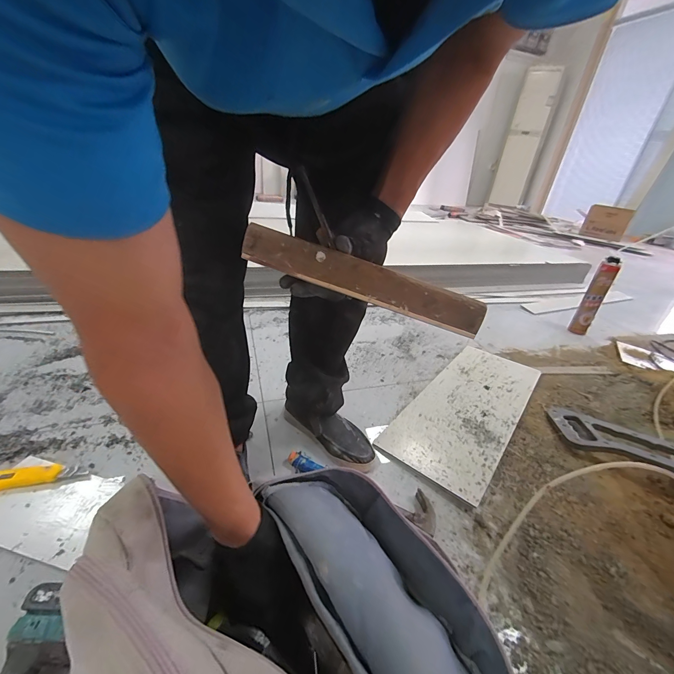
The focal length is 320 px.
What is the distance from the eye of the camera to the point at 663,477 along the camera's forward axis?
25.56 inches

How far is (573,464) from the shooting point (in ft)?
2.245

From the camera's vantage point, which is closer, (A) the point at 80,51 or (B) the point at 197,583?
(A) the point at 80,51

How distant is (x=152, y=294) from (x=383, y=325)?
1031 millimetres

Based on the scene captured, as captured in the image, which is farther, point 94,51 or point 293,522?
point 293,522

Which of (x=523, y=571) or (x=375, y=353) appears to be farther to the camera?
(x=375, y=353)

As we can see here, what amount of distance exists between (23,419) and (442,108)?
94.4 cm

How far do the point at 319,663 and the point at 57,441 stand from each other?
622mm

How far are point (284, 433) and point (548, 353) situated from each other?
941 mm

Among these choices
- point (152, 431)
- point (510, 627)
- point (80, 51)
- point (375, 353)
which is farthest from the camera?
point (375, 353)

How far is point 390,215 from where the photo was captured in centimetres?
42.9

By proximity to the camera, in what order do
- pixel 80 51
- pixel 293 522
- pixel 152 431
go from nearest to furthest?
pixel 80 51 → pixel 152 431 → pixel 293 522

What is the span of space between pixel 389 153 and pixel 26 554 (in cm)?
75.2

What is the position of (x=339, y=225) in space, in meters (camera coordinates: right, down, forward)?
(0.003, -0.153, 0.437)

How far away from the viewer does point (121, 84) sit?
0.138 meters

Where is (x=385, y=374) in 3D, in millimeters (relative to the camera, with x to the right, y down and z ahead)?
(142, 112, 942)

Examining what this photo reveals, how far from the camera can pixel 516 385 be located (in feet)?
2.984

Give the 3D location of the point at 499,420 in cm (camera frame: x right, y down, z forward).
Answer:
(40.0, 20.5, 78.5)

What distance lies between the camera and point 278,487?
38.5cm

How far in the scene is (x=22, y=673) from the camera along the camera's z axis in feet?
1.089

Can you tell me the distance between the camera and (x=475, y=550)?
0.532 meters

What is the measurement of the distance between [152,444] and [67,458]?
53.3 cm

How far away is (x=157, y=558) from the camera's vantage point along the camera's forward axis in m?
0.270
